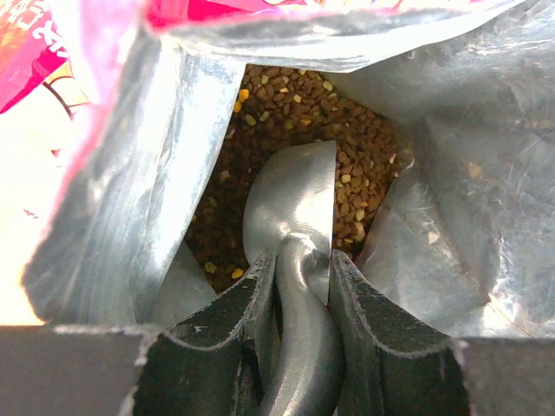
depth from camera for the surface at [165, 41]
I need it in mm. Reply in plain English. Relative to the camera, the surface at [165, 41] sits at a depth of 98 mm.
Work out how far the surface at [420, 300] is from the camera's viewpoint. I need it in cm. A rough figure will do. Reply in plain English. The depth of the surface at [420, 300] is 20 cm.
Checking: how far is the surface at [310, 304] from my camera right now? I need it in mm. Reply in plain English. The distance from the camera to the surface at [310, 304] is 109 mm.
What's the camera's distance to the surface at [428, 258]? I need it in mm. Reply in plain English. The surface at [428, 258] has a depth from the camera of 223 mm.
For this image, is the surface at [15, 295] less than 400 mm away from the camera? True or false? true
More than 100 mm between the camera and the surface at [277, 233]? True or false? true
